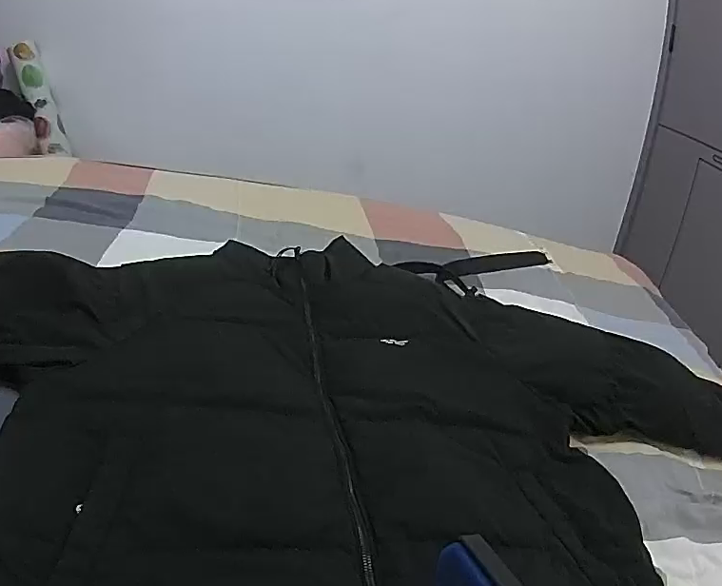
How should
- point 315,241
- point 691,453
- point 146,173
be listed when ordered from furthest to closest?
point 146,173
point 315,241
point 691,453

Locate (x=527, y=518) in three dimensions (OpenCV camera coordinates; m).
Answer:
(0.155, 0.188, 0.476)

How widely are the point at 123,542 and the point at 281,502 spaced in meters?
0.12

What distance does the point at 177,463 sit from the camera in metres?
0.44

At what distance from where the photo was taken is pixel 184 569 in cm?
34.9

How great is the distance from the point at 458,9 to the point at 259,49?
0.75 metres

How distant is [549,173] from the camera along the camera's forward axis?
2235 millimetres

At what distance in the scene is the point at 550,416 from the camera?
0.64 metres

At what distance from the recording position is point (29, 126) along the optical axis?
1.87 metres

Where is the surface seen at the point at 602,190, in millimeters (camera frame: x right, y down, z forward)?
(1015, -433, 2260)

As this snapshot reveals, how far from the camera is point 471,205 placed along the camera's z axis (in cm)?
229.4

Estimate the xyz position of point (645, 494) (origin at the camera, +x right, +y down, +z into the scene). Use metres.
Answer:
(0.343, 0.209, 0.596)

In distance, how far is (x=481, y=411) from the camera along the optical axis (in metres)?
0.61

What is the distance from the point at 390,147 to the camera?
2.19 m

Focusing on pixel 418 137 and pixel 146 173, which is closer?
pixel 146 173

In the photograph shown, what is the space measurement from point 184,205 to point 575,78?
1.68 m

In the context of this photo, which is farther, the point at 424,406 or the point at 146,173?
the point at 146,173

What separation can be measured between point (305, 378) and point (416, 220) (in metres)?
0.72

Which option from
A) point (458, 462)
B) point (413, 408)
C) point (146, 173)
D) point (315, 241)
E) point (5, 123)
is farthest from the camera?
point (5, 123)

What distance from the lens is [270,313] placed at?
70.6cm

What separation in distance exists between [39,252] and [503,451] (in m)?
0.56

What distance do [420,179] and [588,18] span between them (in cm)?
96.3
